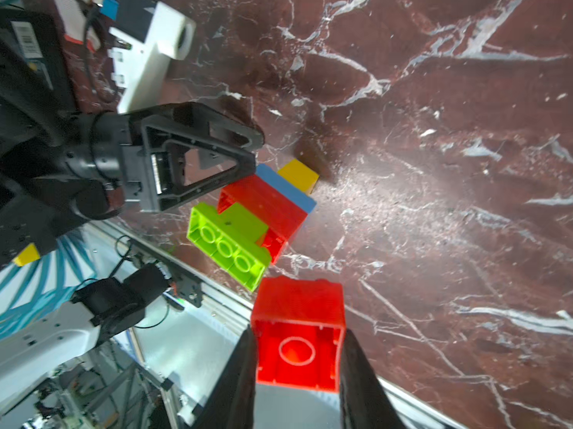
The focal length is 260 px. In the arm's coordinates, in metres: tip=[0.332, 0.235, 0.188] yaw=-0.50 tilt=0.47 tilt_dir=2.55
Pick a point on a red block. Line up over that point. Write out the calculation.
Red block: pixel (298, 317)
Going straight down, the gripper lands at: (298, 341)
Gap right in the image: about 0.001 m
Gap up in the image: about 0.013 m
Image right, in the arm's axes = (cos(yaw), sin(yaw)) = (cos(-0.50), sin(-0.50)) = (0.878, -0.479)
Image up, in the arm's axes = (-sin(yaw), cos(yaw)) = (0.479, 0.878)
Move = gap right * image right + gap up * image up = 0.001 * (0.878, -0.479) + 0.013 * (0.479, 0.878) = (0.007, 0.011) m
Target = tip + move = (0.332, 0.235) + (0.007, 0.011) = (0.339, 0.246) m
Length of the move = sqrt(0.007^2 + 0.011^2) = 0.013 m
Lined up to begin with (within 0.02 m)? 0.013 < 0.02, so yes
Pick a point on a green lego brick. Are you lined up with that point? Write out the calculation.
Green lego brick: pixel (226, 233)
Going straight down, the gripper lands at: (298, 341)
Gap right in the image: about -0.080 m
Gap up in the image: about -0.010 m (measured parallel to the ground, though from here the point appears above the landing spot)
Image right, in the arm's axes = (cos(yaw), sin(yaw)) = (cos(-0.50), sin(-0.50)) = (0.878, -0.479)
Image up, in the arm's axes = (-sin(yaw), cos(yaw)) = (0.479, 0.878)
Move = gap right * image right + gap up * image up = -0.080 * (0.878, -0.479) + (-0.010) * (0.479, 0.878) = (-0.075, 0.030) m
Target = tip + move = (0.332, 0.235) + (-0.075, 0.030) = (0.257, 0.265) m
Length of the move = sqrt((-0.075)^2 + 0.030^2) = 0.081 m
Lined up (within 0.02 m)? 0.081 >= 0.02, so no
